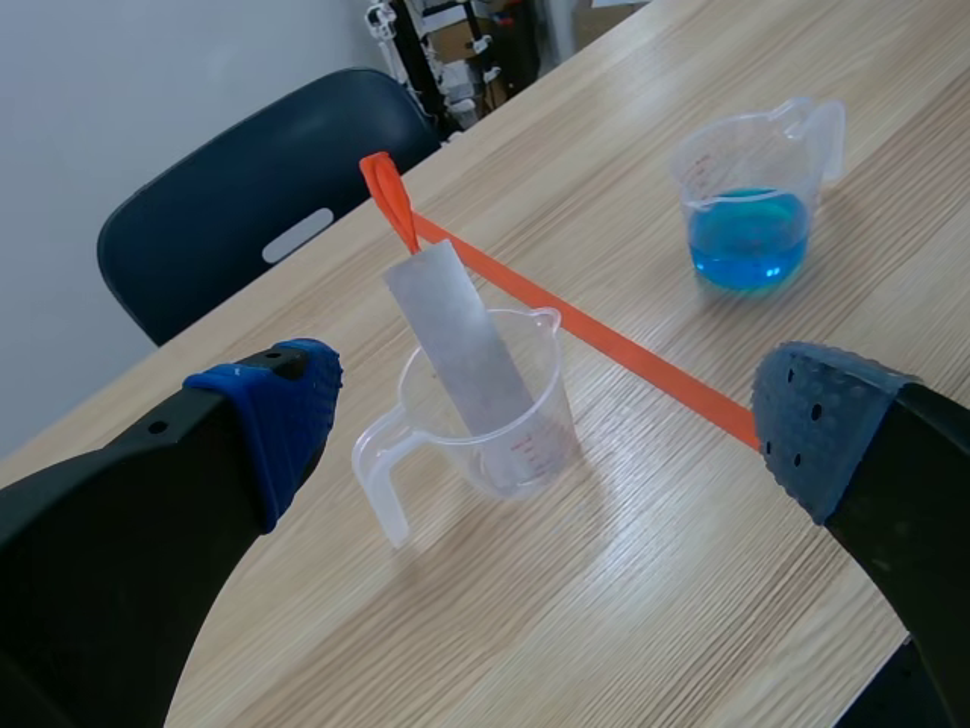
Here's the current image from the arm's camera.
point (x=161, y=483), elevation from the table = 10 inches
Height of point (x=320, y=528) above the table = 0 inches
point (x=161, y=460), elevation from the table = 10 inches
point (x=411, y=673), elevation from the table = 0 inches
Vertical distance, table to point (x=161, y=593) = 10 inches
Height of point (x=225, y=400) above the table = 10 inches
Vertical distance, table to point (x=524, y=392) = 2 inches
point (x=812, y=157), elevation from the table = 3 inches
